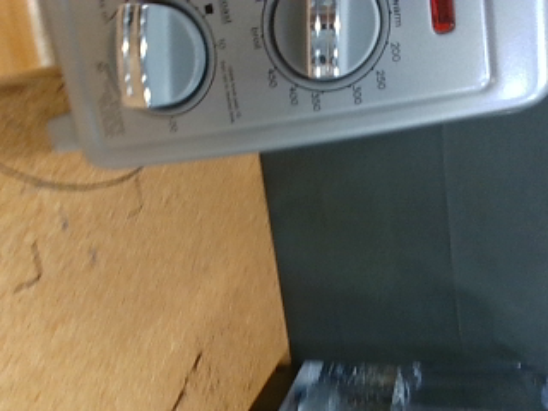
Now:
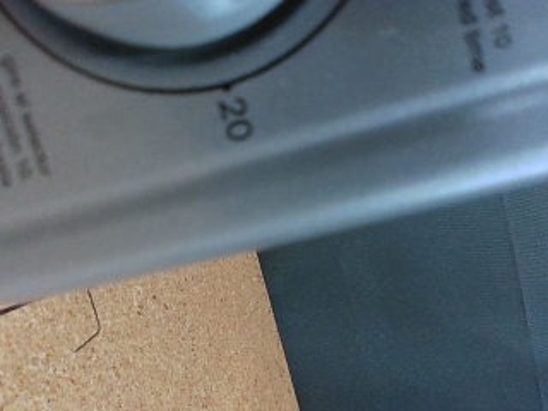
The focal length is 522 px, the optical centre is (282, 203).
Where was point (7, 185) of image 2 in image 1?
[116, 132]
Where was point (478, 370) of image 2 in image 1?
[413, 288]
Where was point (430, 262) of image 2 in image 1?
[387, 204]
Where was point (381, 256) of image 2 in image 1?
[352, 195]
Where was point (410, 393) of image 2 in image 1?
[362, 298]
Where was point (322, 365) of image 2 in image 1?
[301, 270]
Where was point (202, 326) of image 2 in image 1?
[209, 221]
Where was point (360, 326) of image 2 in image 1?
[331, 244]
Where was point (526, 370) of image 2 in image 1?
[448, 293]
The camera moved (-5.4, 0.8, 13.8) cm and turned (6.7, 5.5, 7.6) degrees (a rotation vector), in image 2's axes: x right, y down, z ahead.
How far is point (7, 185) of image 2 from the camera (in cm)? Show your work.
Match in image 1: (116, 132)
Lens distortion: small
Without the rotation = (116, 132) rotated by (-6.7, -5.5, -7.6) degrees = (56, 218)
Parallax in x = 56 - 7 = 49 px
Pixels from centre = 56 - 282 = -226 px
Depth = (focal length * move right - pixels from centre * move ahead) / parallax = (522 * (-5.4) - (-226) * 13.8) / 49 = (-2818.8 - (-3118.8)) / 49 = 300 / 49 = 6.1 cm
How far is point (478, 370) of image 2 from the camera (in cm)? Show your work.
Match in image 1: (413, 288)
Lens distortion: small
Without the rotation = (413, 288) rotated by (-6.7, -5.5, -7.6) degrees = (378, 335)
Parallax in x = 378 - 478 = -100 px
Pixels from centre = 378 - 282 = 96 px
Depth = (focal length * move right - pixels from centre * move ahead) / parallax = (522 * (-5.4) - 96 * 13.8) / (-100) = (-2818.8 - 1324.8) / (-100) = -4143.6 / (-100) = 41.4 cm
